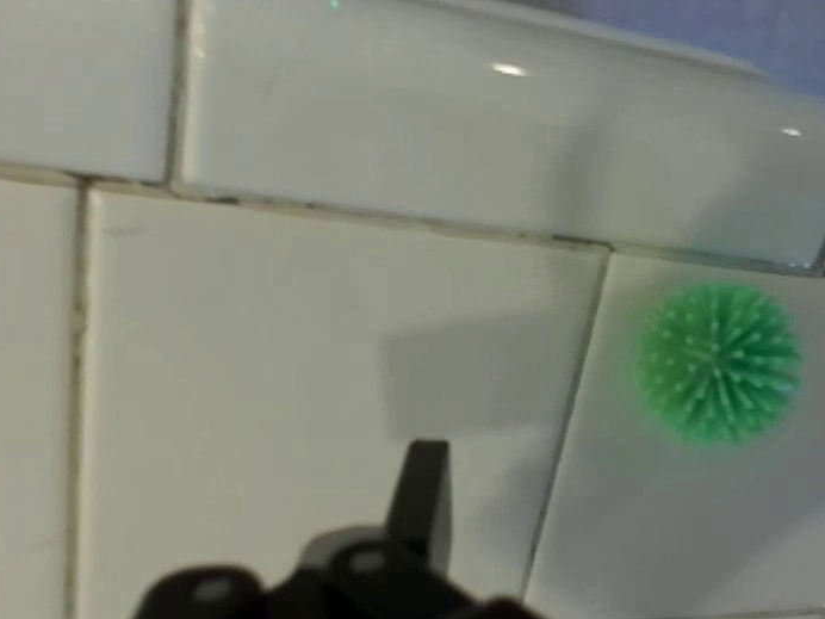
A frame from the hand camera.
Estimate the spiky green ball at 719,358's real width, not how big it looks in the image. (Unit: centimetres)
about 3.6 centimetres

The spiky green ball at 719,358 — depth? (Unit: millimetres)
about 194 millimetres

